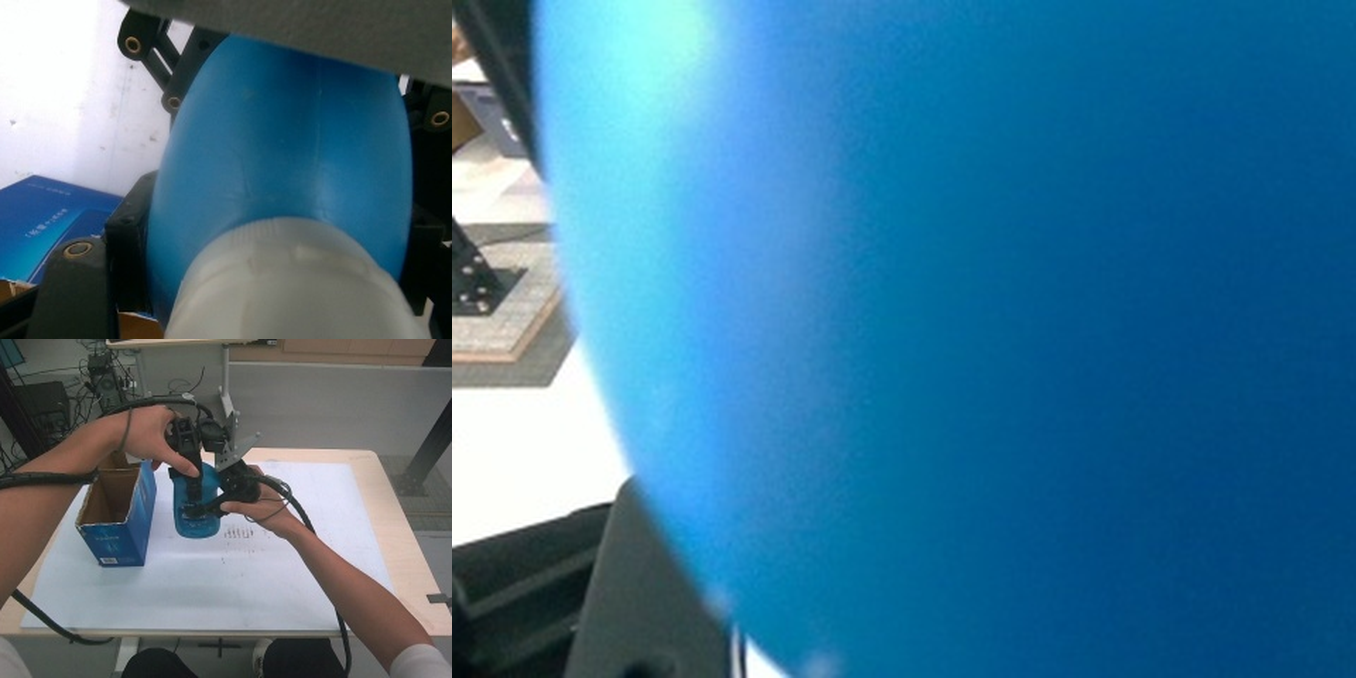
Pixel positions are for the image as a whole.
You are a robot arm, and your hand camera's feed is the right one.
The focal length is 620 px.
Input: how far away is the spot at (x=589, y=459) from the camera in this shot
In meters, please.
Output: 1.19 metres
Input: Depth estimate for the spot at (x=479, y=236), please. In meters, please.
Output: 1.75 metres
Input: Measure the straight-line distance from the spot at (x=479, y=236) to the spot at (x=489, y=263). In meters, please.
Output: 0.18 metres
Input: What's the depth of the spot at (x=568, y=396) in this frame (meters)?
Output: 1.31 metres
Input: If you measured straight from the spot at (x=529, y=374) to the spot at (x=568, y=396) with a ruler, what would you get (meters)?
Output: 0.13 metres
Input: nearer the camera? the spot at (x=489, y=263) or the spot at (x=455, y=69)
Output: the spot at (x=489, y=263)
Input: Can you tell how far the spot at (x=492, y=355) is from the camera (meters)?
Output: 1.39 metres
